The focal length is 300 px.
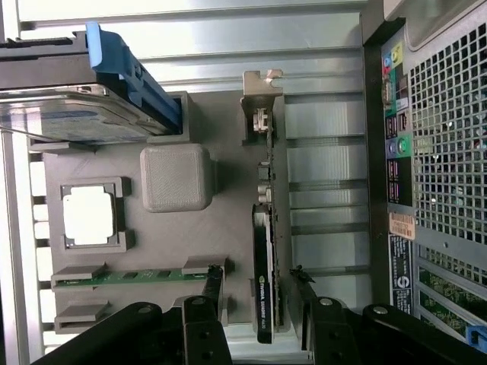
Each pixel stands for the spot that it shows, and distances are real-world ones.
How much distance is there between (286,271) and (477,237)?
150 mm

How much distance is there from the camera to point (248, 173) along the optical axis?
10.53 inches

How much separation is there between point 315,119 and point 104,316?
25.9 centimetres

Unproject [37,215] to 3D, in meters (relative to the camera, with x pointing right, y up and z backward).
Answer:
(-0.192, -0.028, -0.276)

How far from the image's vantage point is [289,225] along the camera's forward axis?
270mm

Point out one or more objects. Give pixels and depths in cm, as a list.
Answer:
- gpu (266, 259): 19.3 cm
- holder (229, 152): 26.7 cm

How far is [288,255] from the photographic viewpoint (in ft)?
0.887

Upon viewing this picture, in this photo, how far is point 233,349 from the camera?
280 mm

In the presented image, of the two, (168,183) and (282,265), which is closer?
(168,183)

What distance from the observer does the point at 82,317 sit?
0.249 meters

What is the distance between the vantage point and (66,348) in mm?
77

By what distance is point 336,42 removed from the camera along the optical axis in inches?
10.55

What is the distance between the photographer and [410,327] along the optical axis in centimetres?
8.8

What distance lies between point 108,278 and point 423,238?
0.812 ft

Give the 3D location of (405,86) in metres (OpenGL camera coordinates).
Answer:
(0.119, 0.073, -0.218)

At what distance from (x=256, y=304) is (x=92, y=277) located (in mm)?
143

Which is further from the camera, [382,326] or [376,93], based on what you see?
[376,93]

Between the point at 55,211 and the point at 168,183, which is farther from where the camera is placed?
the point at 55,211
